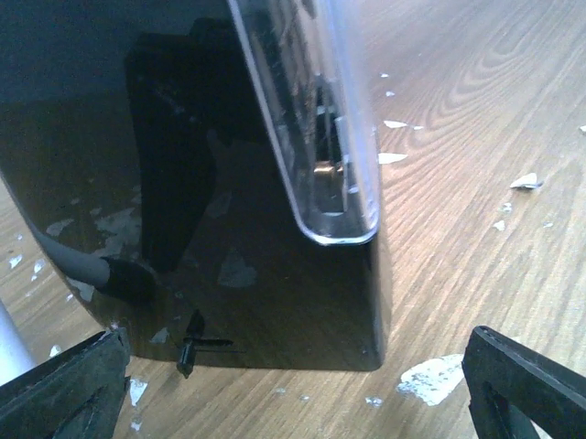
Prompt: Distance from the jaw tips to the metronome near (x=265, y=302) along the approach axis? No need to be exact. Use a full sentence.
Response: Along the gripper's pointing direction, the metronome near (x=265, y=302) lies ahead of the fingertips by 1 cm.

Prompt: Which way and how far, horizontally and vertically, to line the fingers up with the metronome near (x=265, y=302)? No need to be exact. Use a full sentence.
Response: Centering the claw on the metronome near (x=265, y=302) means moving it 1 cm left and 1 cm up.

